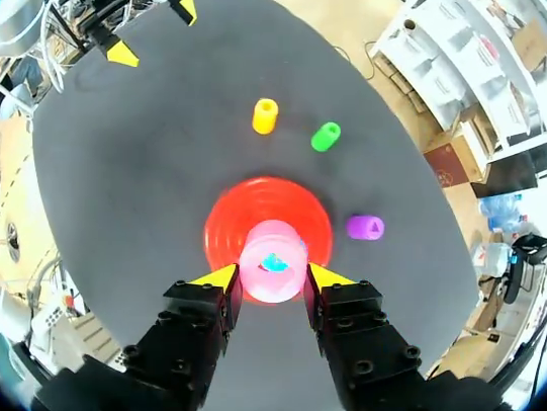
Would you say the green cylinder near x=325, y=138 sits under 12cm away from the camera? no
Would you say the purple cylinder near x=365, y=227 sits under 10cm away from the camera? no
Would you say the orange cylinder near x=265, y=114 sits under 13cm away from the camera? no
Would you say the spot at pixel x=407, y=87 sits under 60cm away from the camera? no
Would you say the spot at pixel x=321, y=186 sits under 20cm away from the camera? no
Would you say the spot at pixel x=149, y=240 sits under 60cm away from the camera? yes
